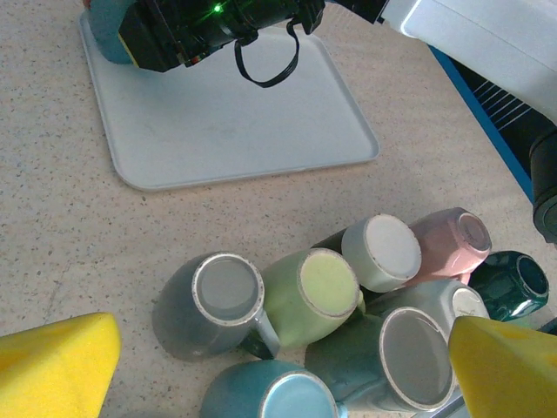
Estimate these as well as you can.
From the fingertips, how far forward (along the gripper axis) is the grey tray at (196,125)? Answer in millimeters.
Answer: 343
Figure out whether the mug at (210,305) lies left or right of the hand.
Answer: left
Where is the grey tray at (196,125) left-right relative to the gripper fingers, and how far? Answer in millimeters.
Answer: left by 108
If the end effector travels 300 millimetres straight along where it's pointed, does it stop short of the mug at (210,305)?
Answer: Nope.
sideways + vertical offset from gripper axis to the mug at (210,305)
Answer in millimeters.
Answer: left by 49 and down by 86
